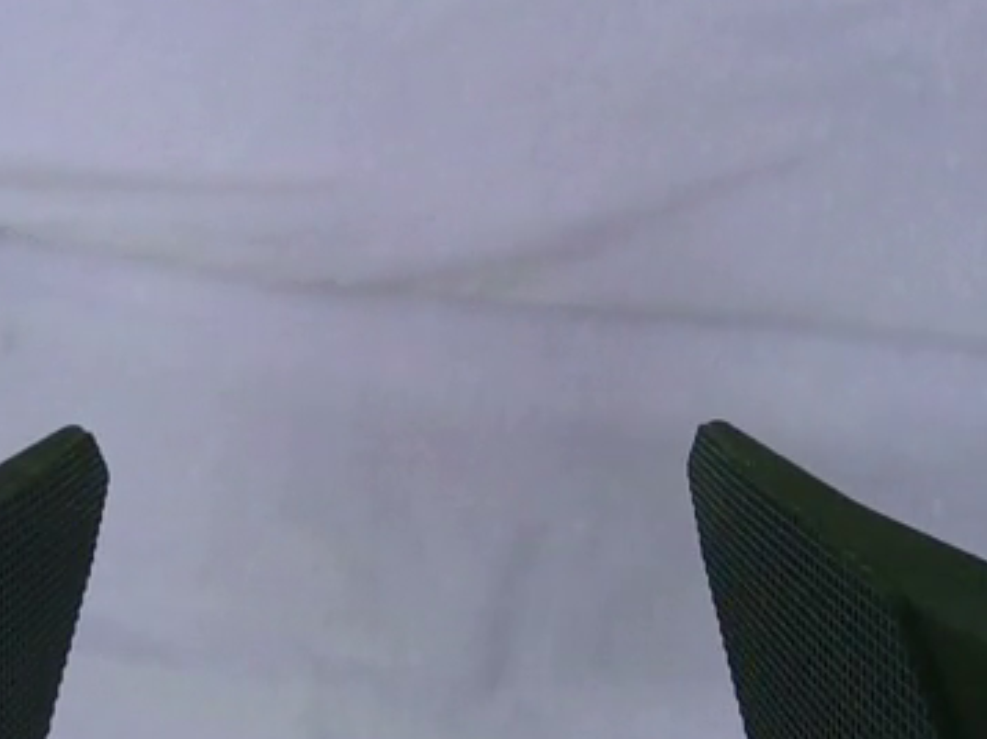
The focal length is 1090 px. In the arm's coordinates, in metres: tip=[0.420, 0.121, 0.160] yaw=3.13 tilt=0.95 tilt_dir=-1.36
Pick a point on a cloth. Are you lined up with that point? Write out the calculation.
Cloth: at (390, 183)
Spot straight below the gripper: (570, 402)
Error right in the image ≈ -0.047 m
Error up in the image ≈ 0.058 m
Image right, in the arm's axes = (cos(yaw), sin(yaw)) = (cos(3.13), sin(3.13)) = (-1.000, 0.012)
Image up, in the arm's axes = (-sin(yaw), cos(yaw)) = (-0.012, -1.000)
Move = error right × image right + error up × image up = -0.047 × (-1.000, 0.012) + 0.058 × (-0.012, -1.000) = (0.046, -0.059) m
New position = tip + move = (0.420, 0.121) + (0.046, -0.059) = (0.466, 0.062) m
Distance to move = √(0.046² + (-0.059)²) = 0.075 m
Lined up (within 0.02 m)? 0.075 ≥ 0.02, so no
